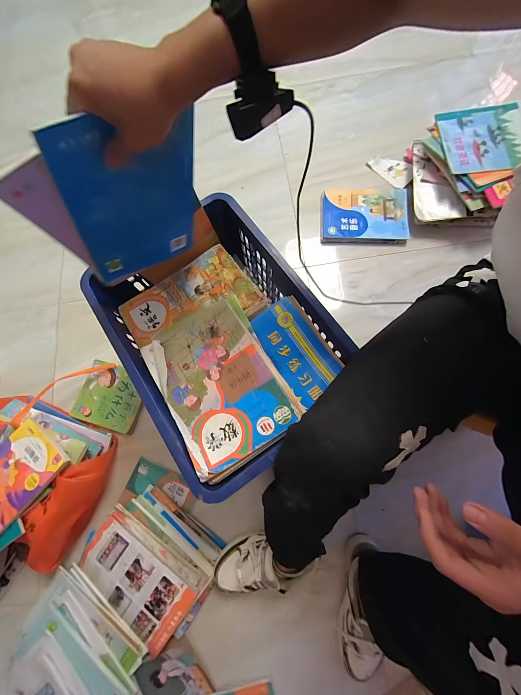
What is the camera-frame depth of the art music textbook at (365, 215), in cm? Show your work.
Opposite edges: (320, 216), (408, 214)
Physical size across the line of sight ≈ 28.0 cm
Size in pixels = √((408 − 320)² + (216 − 214)²) = 88 px
Focal length ≈ 260 px
Distance = focal length × physical size / size in pixels = 260 × 28.0 / 88 = 82.7 cm
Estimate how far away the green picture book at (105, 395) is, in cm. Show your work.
Opposite edges: (121, 365), (98, 427)
Physical size across the line of sight ≈ 18.7 cm
Size in pixels = √((121 − 98)² + (427 − 365)²) = 66 px
Distance = focal length × physical size / size in pixels = 260 × 18.7 / 66 = 73.7 cm
